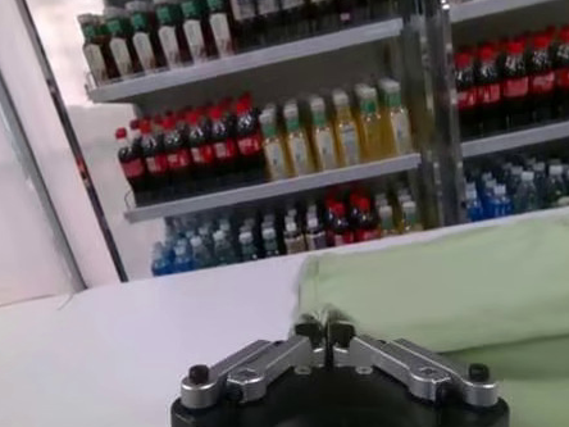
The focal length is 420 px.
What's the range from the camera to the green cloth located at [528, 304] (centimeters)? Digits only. 35.1
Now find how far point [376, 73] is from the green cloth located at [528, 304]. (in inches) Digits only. 45.7
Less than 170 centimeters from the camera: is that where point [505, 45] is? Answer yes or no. yes
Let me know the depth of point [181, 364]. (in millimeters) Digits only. 386
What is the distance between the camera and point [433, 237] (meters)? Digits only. 0.510
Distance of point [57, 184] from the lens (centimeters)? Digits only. 192.2
